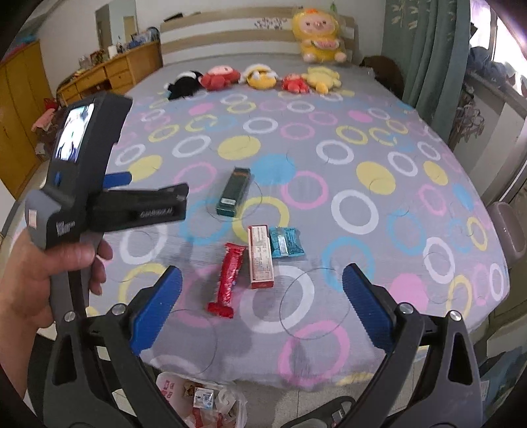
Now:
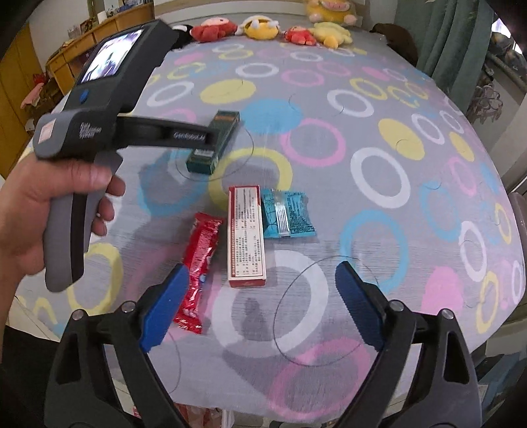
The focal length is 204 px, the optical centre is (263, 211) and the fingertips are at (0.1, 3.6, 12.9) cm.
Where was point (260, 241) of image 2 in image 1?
[269, 259]
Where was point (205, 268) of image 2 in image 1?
[235, 277]
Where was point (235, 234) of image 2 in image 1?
[254, 255]
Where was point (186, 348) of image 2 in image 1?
[221, 329]
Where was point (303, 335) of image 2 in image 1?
[299, 318]
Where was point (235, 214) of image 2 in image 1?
[253, 243]
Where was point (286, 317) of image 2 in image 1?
[287, 306]
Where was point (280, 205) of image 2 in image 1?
[281, 237]
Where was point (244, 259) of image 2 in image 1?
[260, 270]
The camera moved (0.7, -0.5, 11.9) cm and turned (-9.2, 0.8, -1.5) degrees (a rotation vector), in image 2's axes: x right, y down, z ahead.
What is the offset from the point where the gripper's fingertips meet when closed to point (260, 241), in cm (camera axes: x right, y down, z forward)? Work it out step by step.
In image 1: (269, 259)
Lens distortion: small
Corrected for the turn = (269, 259) rotated by (9.2, -0.8, 1.5) degrees = (265, 226)
Parallax in y = 226 − 241 = -15 px
Pixels from centre = 226 − 211 = 15 px
Depth = (focal length × move down − pixels from centre × move ahead) / parallax = (204 × (-0.5) − 15 × 11.9) / (-15) = (-102 − 178.5) / (-15) = -280.5 / (-15) = 18.7 cm
Right of the camera = (x − centre x) × depth / focal length = (260 − 263) × 18.7 / 204 = -0.3 cm
Down from the camera = (y − centre y) × depth / focal length = (241 − 211) × 18.7 / 204 = 2.8 cm
Offset = (right, down, depth) − fingertips = (-0.3, 2.8, 18.7) − (0.1, 3.6, 12.9) = (-0.4, -0.8, 5.8) cm
Would the fingertips close on that exact spot? no
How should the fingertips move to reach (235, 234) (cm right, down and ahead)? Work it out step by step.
In image 1: (254, 255)
Lens distortion: small
Corrected for the turn = (254, 255) rotated by (9.2, -0.8, 1.5) degrees = (251, 221)
Parallax in x = 251 − 235 = 16 px
Pixels from centre = 251 − 263 = -12 px
Depth = (focal length × move right − pixels from centre × move ahead) / parallax = (204 × 0.7 − (-12) × 11.9) / 16 = (142.8 − (-142.8)) / 16 = 285.6 / 16 = 17.9 cm
Right of the camera = (x − centre x) × depth / focal length = (235 − 263) × 17.9 / 204 = -2.5 cm
Down from the camera = (y − centre y) × depth / focal length = (234 − 211) × 17.9 / 204 = 2.0 cm
Offset = (right, down, depth) − fingertips = (-2.5, 2.0, 17.9) − (0.1, 3.6, 12.9) = (-2.6, -1.6, 5.0) cm
Would the fingertips close on that exact spot? no
